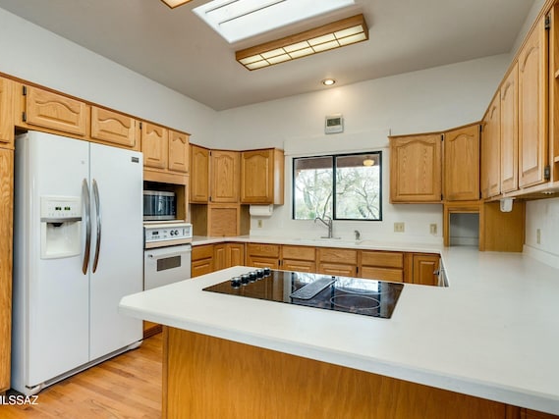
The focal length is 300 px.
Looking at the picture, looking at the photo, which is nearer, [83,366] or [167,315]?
[167,315]

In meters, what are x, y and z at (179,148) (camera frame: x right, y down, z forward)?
(-1.12, -0.68, 3.33)

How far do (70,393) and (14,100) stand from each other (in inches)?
77.8

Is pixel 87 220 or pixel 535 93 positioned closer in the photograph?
pixel 535 93

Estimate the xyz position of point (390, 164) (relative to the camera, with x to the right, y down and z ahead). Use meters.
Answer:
(1.22, -0.50, 3.40)

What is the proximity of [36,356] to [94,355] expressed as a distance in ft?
1.38

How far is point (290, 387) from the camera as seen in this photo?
1.06 m

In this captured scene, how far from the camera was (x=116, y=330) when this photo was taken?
2455 millimetres

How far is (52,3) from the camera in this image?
87.5 inches

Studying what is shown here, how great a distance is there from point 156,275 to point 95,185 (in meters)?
1.05

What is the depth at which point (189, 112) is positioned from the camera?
13.9ft

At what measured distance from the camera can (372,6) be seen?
233cm

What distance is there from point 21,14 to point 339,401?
3.43 m

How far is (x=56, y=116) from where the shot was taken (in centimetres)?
213

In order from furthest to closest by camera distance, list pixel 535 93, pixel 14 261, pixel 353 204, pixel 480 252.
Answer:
1. pixel 353 204
2. pixel 480 252
3. pixel 14 261
4. pixel 535 93

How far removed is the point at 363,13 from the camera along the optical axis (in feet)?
7.90

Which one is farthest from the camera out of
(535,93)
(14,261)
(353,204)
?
(353,204)

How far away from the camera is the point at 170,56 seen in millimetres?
3051

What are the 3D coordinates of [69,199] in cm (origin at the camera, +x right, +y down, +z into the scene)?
(-151, -7, 211)

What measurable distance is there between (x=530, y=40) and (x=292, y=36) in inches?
69.9

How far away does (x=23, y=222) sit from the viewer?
196 cm

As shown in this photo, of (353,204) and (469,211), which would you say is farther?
(353,204)

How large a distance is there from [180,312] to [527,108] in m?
1.81
